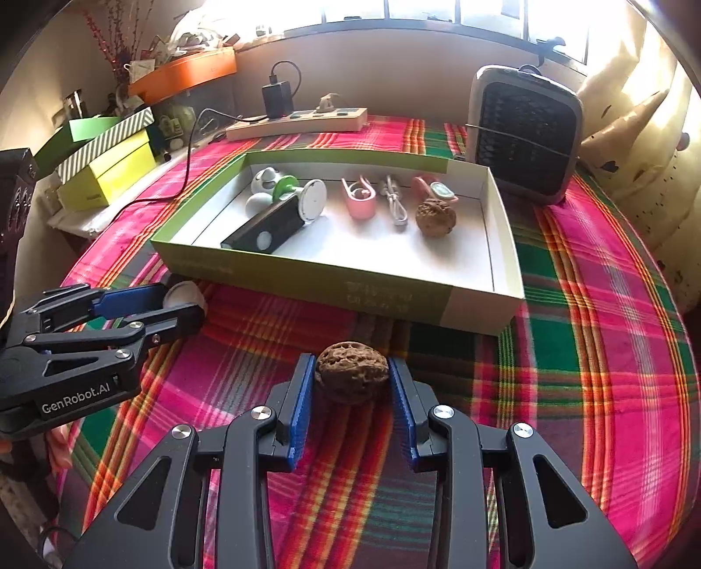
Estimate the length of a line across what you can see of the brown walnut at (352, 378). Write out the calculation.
Actual size ≈ 2.8 cm
Edge pixels: (352, 341), (352, 405)
Size in the image = 405 − 341 = 64 px
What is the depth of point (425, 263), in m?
0.170
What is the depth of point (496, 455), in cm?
6.1
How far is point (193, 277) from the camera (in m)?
0.177
